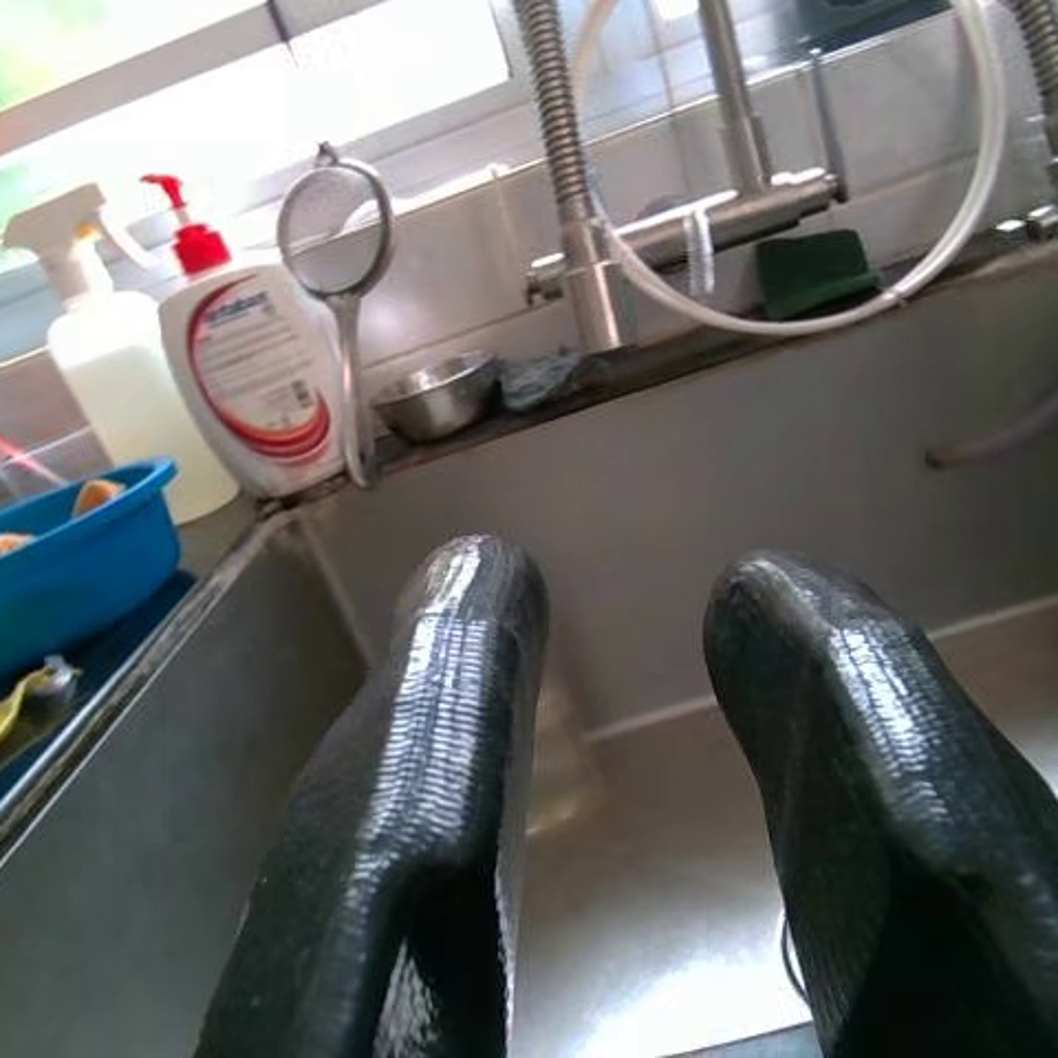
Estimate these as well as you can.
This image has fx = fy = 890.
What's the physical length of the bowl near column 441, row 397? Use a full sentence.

In real life, the bowl near column 441, row 397 is about 6.9 cm long.

